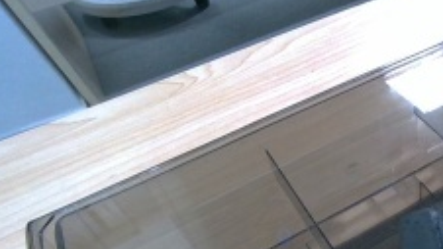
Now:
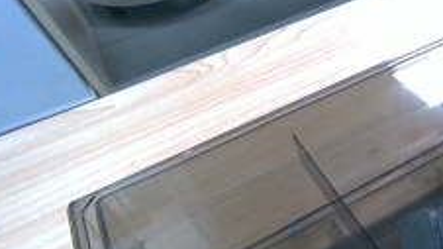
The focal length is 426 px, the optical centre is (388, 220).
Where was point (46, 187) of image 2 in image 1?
[21, 201]
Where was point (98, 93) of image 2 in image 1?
[89, 103]
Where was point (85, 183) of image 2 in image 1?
[62, 197]
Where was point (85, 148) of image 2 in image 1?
[63, 161]
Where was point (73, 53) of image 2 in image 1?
[63, 64]
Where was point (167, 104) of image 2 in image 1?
[149, 117]
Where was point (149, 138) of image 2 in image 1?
[130, 151]
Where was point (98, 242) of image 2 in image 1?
out of view
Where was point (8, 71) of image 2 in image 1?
out of view
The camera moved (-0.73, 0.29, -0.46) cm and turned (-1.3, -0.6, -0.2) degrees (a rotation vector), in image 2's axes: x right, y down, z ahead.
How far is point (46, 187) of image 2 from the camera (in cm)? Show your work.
In image 1: (21, 201)
Lens distortion: too large to triangulate
Depth by eye ~ 28.5 cm
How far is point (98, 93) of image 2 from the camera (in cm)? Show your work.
In image 1: (89, 103)
Lens distortion: small
Corrected for the turn = (89, 103) rotated by (1.3, 0.6, 0.2) degrees = (94, 92)
Disparity in x = 94 - 98 = -4 px, too small to triangulate
Depth by eye ~ 111.4 cm
